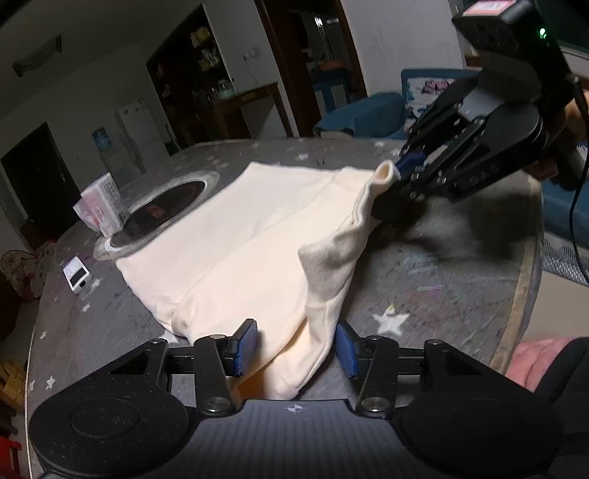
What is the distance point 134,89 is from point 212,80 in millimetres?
1902

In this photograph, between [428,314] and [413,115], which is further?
[413,115]

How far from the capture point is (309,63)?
2816 millimetres

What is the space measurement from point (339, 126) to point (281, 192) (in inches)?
41.00

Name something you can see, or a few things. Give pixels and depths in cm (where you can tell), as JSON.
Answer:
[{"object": "cream garment", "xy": [254, 236]}, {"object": "round grey star-patterned table", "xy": [434, 295], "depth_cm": 17.2}, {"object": "blue sofa", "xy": [368, 111], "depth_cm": 122.3}]

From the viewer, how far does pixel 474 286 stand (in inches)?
6.47

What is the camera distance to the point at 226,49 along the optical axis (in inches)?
89.62

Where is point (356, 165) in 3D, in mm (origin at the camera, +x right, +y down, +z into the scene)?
(88, -137, 375)

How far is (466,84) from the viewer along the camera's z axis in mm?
160

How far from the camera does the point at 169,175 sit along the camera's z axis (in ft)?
2.385

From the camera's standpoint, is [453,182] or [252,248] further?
[252,248]

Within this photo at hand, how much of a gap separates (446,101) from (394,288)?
0.532ft

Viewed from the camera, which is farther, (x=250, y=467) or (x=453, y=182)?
(x=453, y=182)

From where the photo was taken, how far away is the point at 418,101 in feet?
4.183

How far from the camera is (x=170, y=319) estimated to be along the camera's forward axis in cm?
20.9

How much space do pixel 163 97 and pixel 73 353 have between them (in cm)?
503.5

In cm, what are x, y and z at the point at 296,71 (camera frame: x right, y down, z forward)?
(0.0, -179.6, 217.2)

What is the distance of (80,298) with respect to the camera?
0.325m
